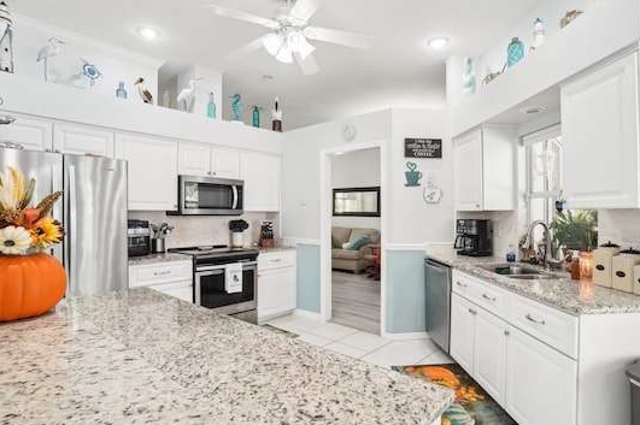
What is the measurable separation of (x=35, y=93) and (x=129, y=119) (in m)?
0.71

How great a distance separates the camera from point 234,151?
4484 mm

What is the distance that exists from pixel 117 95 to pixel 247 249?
2.06 meters

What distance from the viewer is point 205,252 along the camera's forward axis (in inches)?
156

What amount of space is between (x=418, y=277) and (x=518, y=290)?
1685 mm

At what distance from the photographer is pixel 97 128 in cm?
350

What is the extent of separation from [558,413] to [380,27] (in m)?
3.18

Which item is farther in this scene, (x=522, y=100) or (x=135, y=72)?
(x=135, y=72)

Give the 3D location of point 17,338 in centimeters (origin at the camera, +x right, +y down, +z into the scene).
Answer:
(-87, 37, 109)

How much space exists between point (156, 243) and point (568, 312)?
3.81 meters

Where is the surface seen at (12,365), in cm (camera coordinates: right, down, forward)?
(-71, 36, 89)

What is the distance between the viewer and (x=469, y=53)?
367 centimetres

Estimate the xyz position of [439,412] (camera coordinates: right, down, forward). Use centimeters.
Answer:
(26, 43, 75)

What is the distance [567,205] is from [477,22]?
74.7 inches

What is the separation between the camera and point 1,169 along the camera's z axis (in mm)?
2561

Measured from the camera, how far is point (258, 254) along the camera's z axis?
4.29 m

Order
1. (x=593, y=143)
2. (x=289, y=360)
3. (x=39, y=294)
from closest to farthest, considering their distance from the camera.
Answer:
(x=289, y=360) → (x=39, y=294) → (x=593, y=143)

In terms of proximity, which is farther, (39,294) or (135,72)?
(135,72)

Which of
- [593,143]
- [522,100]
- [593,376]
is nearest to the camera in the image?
[593,376]

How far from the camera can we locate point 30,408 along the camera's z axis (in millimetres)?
671

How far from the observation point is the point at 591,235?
8.33 feet

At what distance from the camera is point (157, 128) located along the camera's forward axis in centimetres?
385

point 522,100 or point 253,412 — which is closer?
point 253,412
